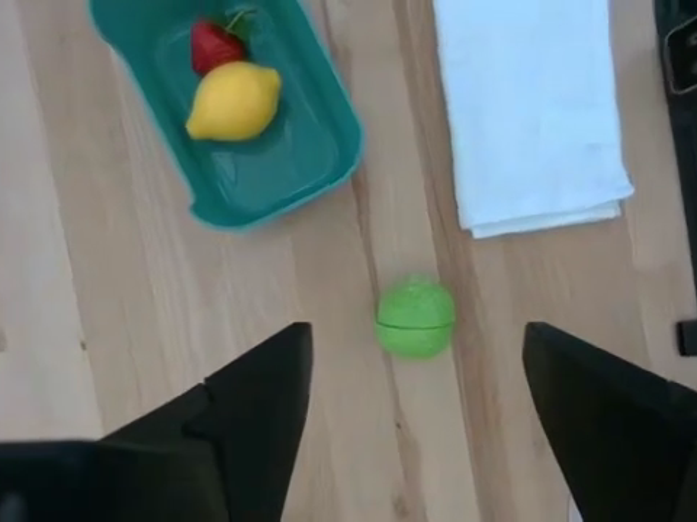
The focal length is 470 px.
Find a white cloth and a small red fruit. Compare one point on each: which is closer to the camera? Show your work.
White cloth: pixel (526, 48), depth ≈ 30.9 cm
Small red fruit: pixel (219, 50), depth ≈ 27.3 cm
Depths: 27.3 < 30.9
Closer: small red fruit
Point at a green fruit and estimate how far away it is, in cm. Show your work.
Pixel: (416, 316)
Edge pixels: (409, 355), (422, 280)
Apparent size = √((422 − 409)² + (355 − 280)²) = 76 px
True size ≈ 4.6 cm
Depth = focal length × true size ÷ apparent size = 470 × 4.6 ÷ 76 = 28.4 cm
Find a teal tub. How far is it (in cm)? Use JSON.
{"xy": [257, 176], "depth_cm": 30.3}
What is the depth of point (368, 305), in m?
0.314
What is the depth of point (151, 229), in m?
0.300
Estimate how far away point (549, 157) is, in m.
0.307
